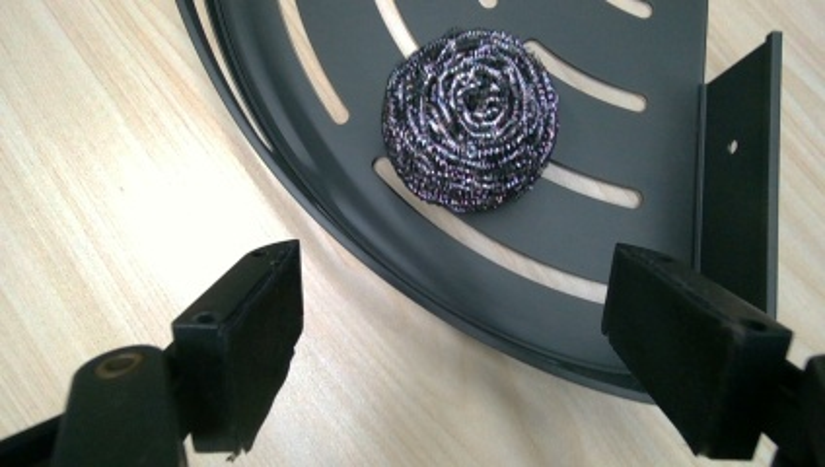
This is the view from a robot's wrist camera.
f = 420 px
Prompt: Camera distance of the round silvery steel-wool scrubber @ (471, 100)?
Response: 13.8 cm.

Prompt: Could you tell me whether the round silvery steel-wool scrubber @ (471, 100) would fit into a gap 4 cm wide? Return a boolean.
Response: false

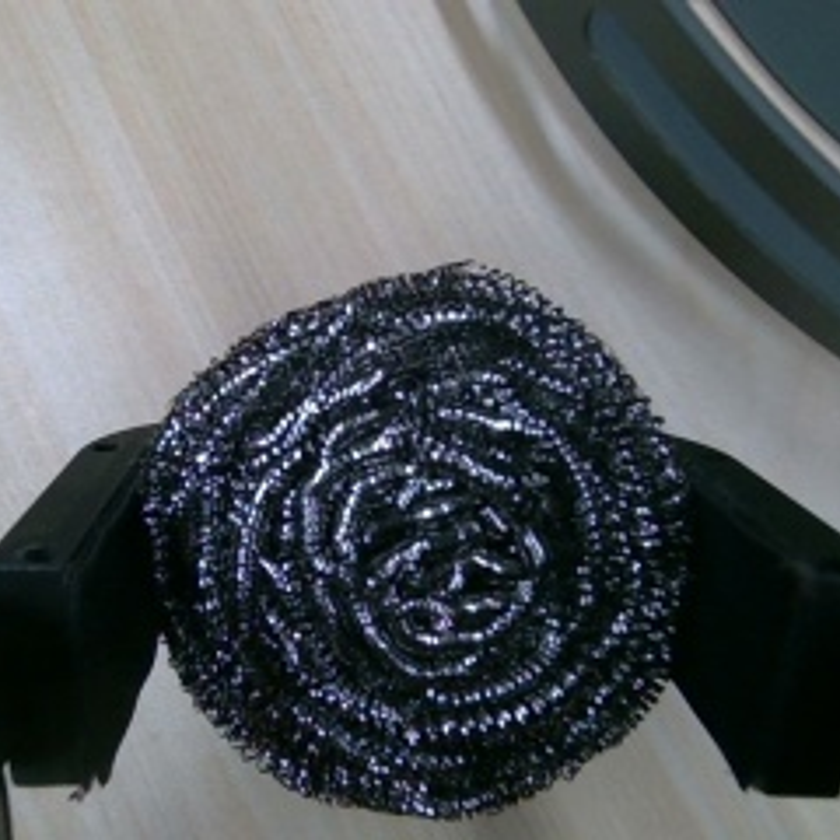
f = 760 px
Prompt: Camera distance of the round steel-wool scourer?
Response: 7.5 cm.

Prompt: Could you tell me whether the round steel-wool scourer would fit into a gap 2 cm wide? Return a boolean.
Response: false

